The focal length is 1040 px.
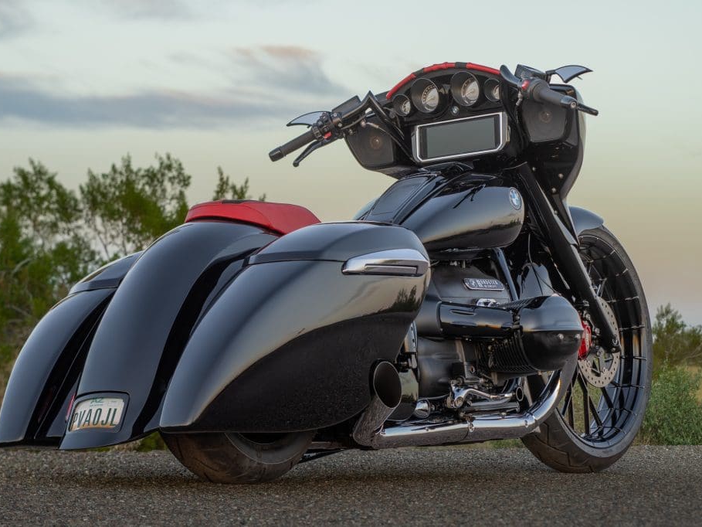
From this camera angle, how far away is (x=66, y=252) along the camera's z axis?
1798cm

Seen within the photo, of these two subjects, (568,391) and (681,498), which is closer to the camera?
(681,498)

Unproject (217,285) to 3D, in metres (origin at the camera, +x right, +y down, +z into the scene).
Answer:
(-0.52, 0.09, 4.02)

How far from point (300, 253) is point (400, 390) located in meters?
0.66

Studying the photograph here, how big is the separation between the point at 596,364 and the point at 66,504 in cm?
334

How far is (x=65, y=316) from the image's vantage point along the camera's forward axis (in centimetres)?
441

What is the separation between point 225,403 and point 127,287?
0.71 m

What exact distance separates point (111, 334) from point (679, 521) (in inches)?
84.8

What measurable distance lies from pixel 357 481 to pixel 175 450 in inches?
39.1

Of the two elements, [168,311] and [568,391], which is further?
[568,391]

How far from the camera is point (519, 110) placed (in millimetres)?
5227

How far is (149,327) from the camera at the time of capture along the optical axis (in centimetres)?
389

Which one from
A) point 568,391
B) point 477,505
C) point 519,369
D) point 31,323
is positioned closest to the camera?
point 477,505

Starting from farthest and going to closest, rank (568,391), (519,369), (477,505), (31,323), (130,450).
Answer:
(31,323) → (130,450) → (568,391) → (519,369) → (477,505)

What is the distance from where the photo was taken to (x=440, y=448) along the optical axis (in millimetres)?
7823

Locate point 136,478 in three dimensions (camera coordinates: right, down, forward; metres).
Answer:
(-0.98, 0.98, 4.70)

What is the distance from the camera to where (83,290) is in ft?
14.9

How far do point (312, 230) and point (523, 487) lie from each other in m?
1.51

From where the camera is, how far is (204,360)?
366 cm

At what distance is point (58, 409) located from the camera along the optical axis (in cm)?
412

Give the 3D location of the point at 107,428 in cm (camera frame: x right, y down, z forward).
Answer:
(-88, 59, 373)

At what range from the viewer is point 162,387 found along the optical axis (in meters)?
3.79

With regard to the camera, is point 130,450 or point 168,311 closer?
point 168,311
